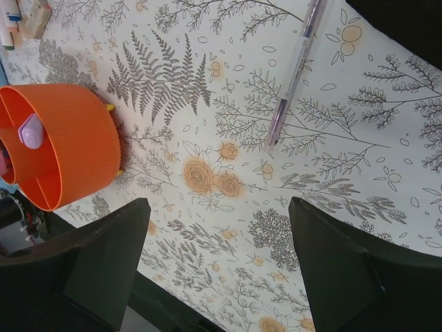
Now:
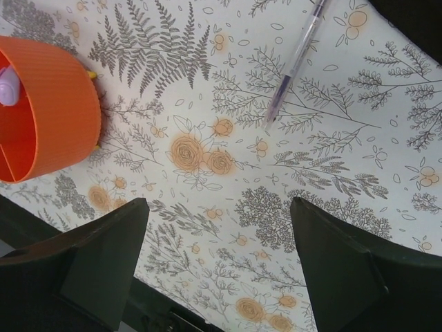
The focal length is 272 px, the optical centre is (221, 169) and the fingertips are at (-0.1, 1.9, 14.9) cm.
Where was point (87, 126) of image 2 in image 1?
[107, 155]
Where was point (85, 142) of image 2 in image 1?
[108, 169]
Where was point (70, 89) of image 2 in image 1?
[88, 125]
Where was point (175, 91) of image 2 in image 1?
[181, 118]
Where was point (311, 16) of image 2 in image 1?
[300, 36]
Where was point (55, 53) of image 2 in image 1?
[74, 94]
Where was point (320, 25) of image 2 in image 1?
[312, 44]
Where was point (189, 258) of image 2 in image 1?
[211, 275]
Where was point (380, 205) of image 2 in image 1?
[398, 231]
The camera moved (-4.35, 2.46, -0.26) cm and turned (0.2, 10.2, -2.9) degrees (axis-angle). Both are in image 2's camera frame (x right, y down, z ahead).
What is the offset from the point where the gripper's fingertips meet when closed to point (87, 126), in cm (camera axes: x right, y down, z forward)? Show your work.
Match in image 1: (107, 155)
Lens distortion: small
Without the rotation = (107, 155) rotated by (-0.2, -10.2, 2.9) degrees = (46, 147)
Parallax in x = 46 - 87 = -41 px
Pixels from centre = 46 - 221 = -175 px
Depth = (focal length · move right - pixels from centre · move ahead) / parallax = (272 · (-4.35) - (-175) · (-0.26)) / (-41) = (-1183.2 - 45.5) / (-41) = -1228.7 / (-41) = 30.0 cm
Right of the camera = (x - centre x) · depth / focal length = (87 - 221) · 30.0 / 272 = -14.8 cm
Down from the camera = (y - centre y) · depth / focal length = (126 - 169) · 30.0 / 272 = -4.7 cm
Offset = (right, down, depth) - fingertips = (-14.8, -4.7, 30.0) - (-0.1, 1.9, 14.9) = (-14.7, -6.6, 15.1) cm
If I closed now, would that point be between the fingertips? no
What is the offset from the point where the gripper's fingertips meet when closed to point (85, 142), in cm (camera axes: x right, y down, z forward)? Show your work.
Match in image 1: (108, 169)
Lens distortion: small
Without the rotation = (108, 169) rotated by (-0.2, -10.2, 2.9) degrees = (46, 162)
Parallax in x = 46 - 85 = -39 px
Pixels from centre = 46 - 221 = -175 px
Depth = (focal length · move right - pixels from centre · move ahead) / parallax = (272 · (-4.35) - (-175) · (-0.26)) / (-39) = (-1183.2 - 45.5) / (-39) = -1228.7 / (-39) = 31.5 cm
Right of the camera = (x - centre x) · depth / focal length = (85 - 221) · 31.5 / 272 = -15.8 cm
Down from the camera = (y - centre y) · depth / focal length = (142 - 169) · 31.5 / 272 = -3.1 cm
Offset = (right, down, depth) - fingertips = (-15.8, -3.1, 31.5) - (-0.1, 1.9, 14.9) = (-15.7, -5.0, 16.6) cm
If I closed now, would that point be between the fingertips? no
